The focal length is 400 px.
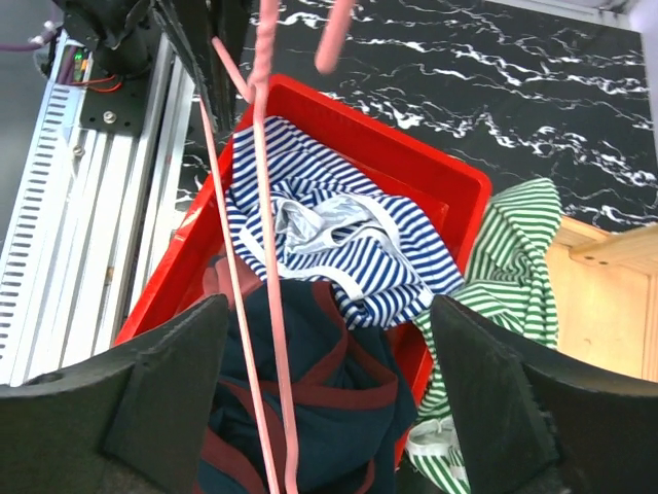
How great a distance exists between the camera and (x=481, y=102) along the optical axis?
1.944 ft

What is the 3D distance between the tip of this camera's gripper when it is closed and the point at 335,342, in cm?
20.9

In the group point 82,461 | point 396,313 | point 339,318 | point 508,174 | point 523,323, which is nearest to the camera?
point 82,461

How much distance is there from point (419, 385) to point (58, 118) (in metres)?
0.520

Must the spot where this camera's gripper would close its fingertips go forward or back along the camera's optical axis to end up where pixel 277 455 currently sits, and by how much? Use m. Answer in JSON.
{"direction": "forward", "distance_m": 0.129}

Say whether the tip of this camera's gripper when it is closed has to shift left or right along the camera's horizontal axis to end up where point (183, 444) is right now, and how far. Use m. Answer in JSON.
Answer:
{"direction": "left", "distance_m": 0.037}

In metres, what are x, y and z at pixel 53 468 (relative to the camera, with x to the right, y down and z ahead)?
(-0.041, 0.032, 0.059)

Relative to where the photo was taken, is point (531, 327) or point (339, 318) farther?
point (531, 327)

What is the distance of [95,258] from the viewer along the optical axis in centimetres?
45.5

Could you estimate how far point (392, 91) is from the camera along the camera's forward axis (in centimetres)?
57.0

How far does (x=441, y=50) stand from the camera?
1.971ft

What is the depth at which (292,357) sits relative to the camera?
0.339 meters

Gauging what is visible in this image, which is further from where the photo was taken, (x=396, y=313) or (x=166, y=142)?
(x=166, y=142)

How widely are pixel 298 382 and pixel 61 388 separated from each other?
28.1 centimetres

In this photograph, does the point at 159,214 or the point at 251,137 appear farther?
the point at 159,214

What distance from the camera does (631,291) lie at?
1.829ft

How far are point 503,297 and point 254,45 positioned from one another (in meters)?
0.453

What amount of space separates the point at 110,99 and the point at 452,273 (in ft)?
1.491

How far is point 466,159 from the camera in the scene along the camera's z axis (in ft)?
1.859

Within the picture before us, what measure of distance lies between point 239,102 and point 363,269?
303mm

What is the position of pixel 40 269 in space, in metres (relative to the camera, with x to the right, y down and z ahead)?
(-0.325, 0.020, 0.443)

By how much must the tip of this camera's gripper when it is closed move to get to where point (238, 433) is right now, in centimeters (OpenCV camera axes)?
(-7.0, 11.9, 15.5)

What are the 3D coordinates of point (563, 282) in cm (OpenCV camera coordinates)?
(31.4, 4.2, 54.3)

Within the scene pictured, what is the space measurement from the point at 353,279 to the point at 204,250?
184mm

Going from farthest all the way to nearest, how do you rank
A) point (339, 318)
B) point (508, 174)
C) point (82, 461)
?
point (508, 174) → point (339, 318) → point (82, 461)

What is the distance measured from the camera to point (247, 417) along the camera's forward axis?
0.308 m

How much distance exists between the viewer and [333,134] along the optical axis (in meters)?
0.492
